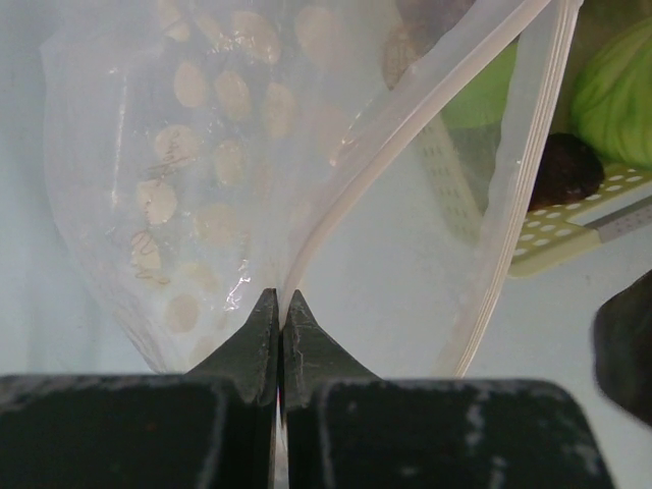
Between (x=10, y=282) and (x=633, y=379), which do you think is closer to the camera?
(x=633, y=379)

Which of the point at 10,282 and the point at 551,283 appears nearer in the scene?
the point at 10,282

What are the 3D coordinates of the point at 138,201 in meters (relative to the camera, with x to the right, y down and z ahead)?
(-0.137, -0.032, 0.309)

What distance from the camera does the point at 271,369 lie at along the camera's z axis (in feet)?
0.28

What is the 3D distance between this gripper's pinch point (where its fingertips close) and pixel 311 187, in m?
0.20

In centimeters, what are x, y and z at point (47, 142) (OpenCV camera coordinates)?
(-20.6, -7.6, 30.5)

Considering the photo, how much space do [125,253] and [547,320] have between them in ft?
1.09

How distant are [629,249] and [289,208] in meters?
0.27

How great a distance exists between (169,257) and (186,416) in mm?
309

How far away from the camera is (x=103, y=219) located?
12.16 inches

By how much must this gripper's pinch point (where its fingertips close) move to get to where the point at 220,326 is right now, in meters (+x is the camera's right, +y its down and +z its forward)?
(-0.069, 0.045, 0.191)

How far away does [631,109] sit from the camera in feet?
0.89

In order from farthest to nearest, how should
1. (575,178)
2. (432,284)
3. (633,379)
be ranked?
1. (432,284)
2. (575,178)
3. (633,379)

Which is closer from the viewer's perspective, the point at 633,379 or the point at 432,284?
the point at 633,379

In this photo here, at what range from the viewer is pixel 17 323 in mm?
322

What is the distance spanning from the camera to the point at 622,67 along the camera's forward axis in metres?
0.27

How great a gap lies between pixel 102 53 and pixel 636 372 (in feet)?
1.12

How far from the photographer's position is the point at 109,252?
1.023ft

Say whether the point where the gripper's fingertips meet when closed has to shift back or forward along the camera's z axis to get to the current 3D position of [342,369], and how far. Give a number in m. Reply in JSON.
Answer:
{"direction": "back", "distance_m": 0.065}

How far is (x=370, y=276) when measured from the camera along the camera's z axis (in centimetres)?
33.7

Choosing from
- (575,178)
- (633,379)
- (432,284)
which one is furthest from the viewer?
(432,284)

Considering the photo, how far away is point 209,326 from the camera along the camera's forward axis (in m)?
0.34

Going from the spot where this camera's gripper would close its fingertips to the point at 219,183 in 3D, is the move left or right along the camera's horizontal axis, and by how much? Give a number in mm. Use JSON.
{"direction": "left", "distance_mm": 66}

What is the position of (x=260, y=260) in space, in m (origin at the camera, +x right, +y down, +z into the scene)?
(-0.052, 0.012, 0.341)

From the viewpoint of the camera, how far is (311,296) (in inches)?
13.23

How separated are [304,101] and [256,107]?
0.116 ft

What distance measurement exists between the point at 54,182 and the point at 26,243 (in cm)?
5.3
